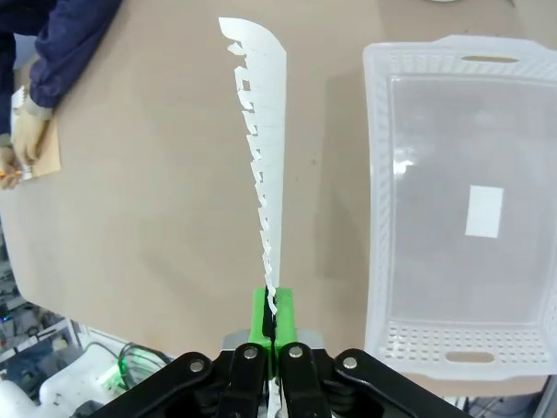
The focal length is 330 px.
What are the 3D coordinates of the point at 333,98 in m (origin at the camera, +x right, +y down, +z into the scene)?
(0.055, -0.113, 0.326)

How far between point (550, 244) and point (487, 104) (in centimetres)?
15.8

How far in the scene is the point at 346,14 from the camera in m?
0.301

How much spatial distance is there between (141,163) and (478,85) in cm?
42.6

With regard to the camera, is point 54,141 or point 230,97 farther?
point 54,141

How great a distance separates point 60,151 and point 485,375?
710mm

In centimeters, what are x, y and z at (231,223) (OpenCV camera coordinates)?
(-5.7, 1.8, 40.2)

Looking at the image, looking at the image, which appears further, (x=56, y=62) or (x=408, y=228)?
(x=56, y=62)

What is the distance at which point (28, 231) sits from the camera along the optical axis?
63.8 centimetres

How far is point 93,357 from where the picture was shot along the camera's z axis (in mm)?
799

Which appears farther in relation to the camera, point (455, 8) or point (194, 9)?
point (194, 9)

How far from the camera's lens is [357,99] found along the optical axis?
0.317 meters

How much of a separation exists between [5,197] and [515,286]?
1.046m

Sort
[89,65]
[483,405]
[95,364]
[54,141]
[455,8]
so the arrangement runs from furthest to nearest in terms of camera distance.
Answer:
[483,405] → [95,364] → [54,141] → [89,65] → [455,8]

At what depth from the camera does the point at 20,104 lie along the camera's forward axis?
0.555 metres

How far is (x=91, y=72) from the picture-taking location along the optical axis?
45.5 centimetres

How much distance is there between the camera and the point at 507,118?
260 mm

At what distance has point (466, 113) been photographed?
0.276m

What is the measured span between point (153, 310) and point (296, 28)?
1.480ft

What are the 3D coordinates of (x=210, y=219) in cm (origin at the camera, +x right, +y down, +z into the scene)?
(-8.4, 1.2, 41.3)

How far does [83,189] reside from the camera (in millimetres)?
510

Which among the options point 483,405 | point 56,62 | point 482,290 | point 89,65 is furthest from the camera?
point 483,405

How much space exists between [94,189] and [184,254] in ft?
0.680
